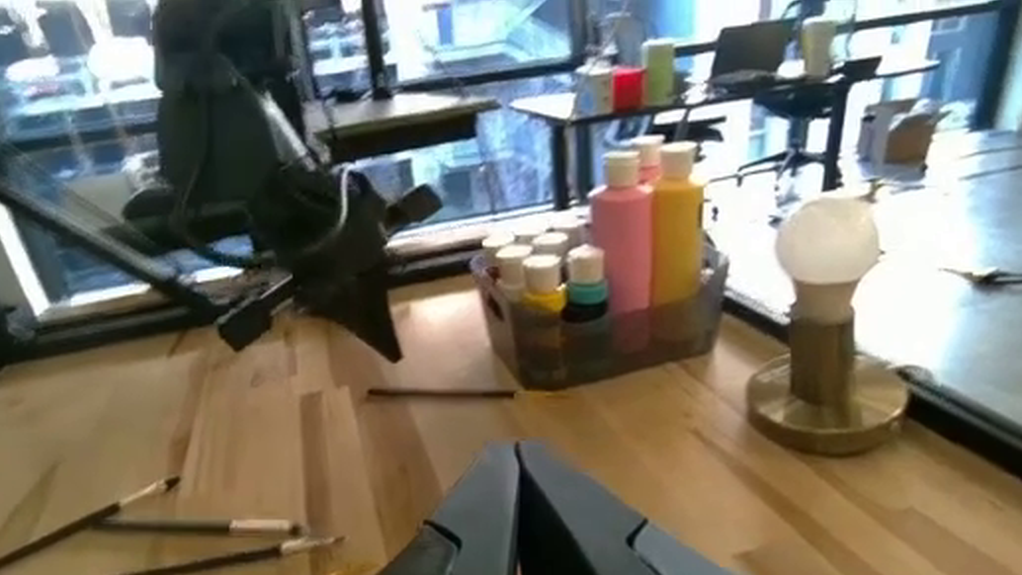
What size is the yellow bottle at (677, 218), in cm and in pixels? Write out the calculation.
Real size ≈ 12.6 cm
Opposite edges: (676, 301), (679, 143)
Apparent size = sqrt((679 - 676)^2 + (301 - 143)^2) = 158 px
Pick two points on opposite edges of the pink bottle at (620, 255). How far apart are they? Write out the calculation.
Real size ≈ 15.1 cm
Opposite edges: (620, 153), (620, 346)
Apparent size = 346 - 153 = 193 px
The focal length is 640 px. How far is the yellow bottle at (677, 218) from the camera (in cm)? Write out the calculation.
Distance from the camera = focal length * real size / apparent size = 640 * 12.6 / 158 = 51.0 cm
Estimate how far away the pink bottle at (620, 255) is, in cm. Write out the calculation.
Distance from the camera = focal length * real size / apparent size = 640 * 15.1 / 193 = 50.1 cm
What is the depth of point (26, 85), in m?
3.093
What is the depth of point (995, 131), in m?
4.060
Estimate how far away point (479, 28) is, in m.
3.441
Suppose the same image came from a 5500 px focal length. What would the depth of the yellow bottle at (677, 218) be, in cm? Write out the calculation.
Distance from the camera = focal length * real size / apparent size = 5500 * 12.6 / 158 = 438.6 cm
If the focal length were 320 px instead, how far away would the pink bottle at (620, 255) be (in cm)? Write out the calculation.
Distance from the camera = focal length * real size / apparent size = 320 * 15.1 / 193 = 25.0 cm
